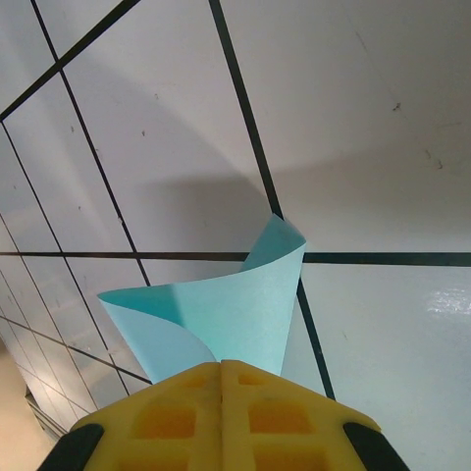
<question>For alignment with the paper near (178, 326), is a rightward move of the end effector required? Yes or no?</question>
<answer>no</answer>
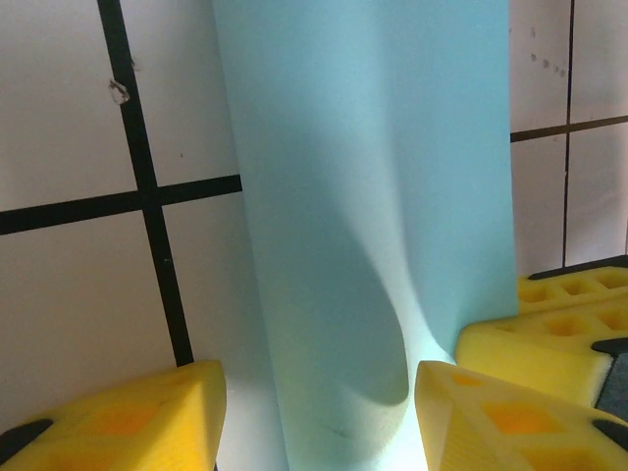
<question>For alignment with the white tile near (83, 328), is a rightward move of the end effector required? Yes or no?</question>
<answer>no</answer>
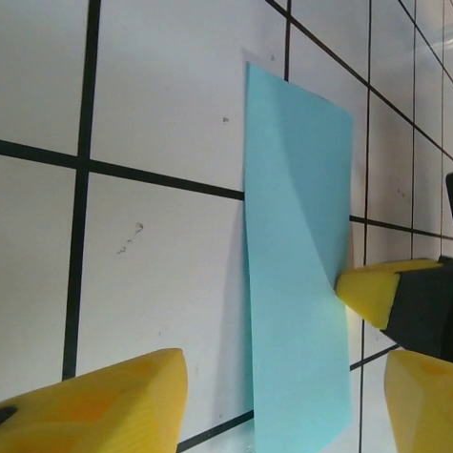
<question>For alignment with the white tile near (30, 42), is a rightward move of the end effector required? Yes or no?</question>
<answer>no</answer>
